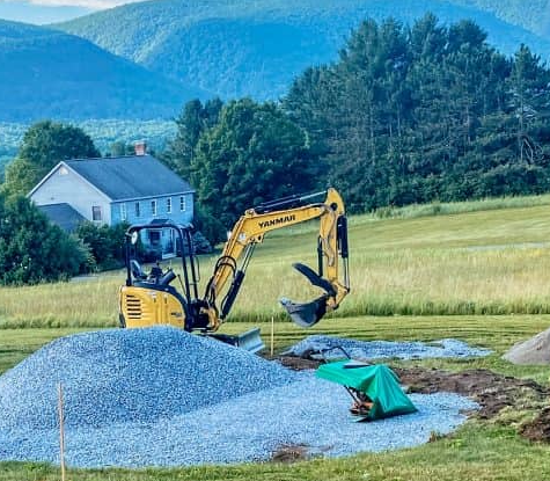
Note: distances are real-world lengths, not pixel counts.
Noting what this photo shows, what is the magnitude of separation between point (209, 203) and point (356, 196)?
38.3 ft

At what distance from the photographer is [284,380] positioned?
17699 mm

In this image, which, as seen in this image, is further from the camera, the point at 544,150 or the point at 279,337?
the point at 544,150

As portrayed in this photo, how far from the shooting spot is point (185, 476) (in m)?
12.5

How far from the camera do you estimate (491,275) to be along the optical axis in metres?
32.3

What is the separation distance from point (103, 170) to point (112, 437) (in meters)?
52.7

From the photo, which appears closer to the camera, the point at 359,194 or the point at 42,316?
the point at 42,316

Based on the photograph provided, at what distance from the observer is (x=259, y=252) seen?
58202 millimetres

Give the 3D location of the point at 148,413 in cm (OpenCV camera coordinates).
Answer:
(-200, 273, 1536)

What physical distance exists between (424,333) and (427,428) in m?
8.51

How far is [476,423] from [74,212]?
52.2m

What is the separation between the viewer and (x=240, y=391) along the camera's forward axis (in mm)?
16786

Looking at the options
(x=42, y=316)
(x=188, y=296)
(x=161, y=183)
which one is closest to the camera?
(x=188, y=296)

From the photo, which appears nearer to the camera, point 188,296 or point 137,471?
point 137,471

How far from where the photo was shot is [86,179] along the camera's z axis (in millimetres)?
63632

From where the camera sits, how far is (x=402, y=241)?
51579mm

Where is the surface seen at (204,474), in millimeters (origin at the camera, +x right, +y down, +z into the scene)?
(-917, 3000, 12604)

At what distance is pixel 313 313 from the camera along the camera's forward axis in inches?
856

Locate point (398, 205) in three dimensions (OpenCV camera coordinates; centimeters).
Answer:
(917, -264, 7463)

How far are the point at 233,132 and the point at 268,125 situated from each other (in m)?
2.76

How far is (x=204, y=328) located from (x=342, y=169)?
57.4m

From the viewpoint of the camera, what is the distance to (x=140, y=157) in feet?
231

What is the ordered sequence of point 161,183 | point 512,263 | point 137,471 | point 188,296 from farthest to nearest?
point 161,183
point 512,263
point 188,296
point 137,471
